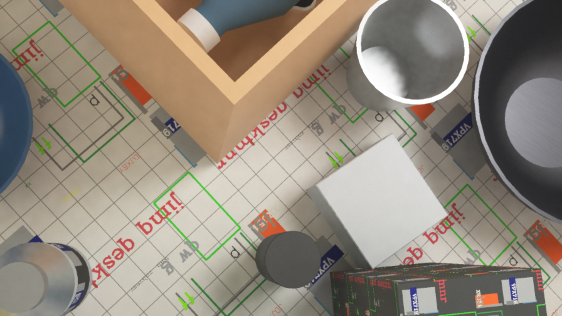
Q: Which is farther out, the box at pixel (377, 203) or the bottle at pixel (43, 279)?
A: The box.
Q: Which is farther out, the cup at pixel (406, 54) or the cylinder at pixel (288, 259)?
A: The cup.
Q: How far into the scene is the spot at pixel (546, 110), counting from the camera?
A: 567mm.
Q: Guess how far the spot at pixel (397, 244) is from the lens.
A: 492mm.
